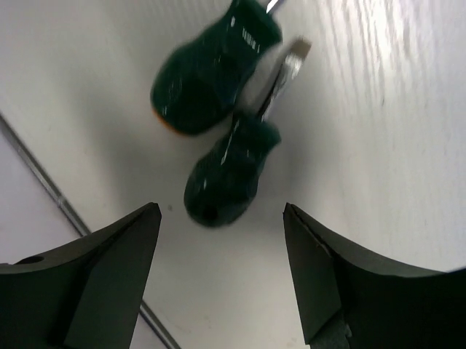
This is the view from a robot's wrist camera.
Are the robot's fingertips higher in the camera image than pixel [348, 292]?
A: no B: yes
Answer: B
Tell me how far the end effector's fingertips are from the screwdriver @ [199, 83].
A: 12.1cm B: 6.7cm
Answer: B
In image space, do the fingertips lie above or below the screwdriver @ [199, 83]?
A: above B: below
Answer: B
